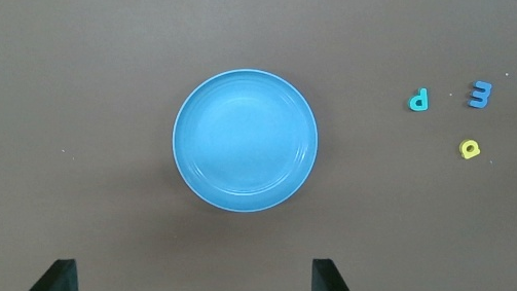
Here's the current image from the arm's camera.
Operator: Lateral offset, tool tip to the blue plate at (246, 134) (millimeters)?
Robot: 45 millimeters right, approximately.
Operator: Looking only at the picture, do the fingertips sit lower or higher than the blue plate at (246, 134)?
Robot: The fingertips are lower in the picture.
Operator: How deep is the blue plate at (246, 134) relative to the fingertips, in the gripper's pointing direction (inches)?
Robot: Around 15.7 inches to go.
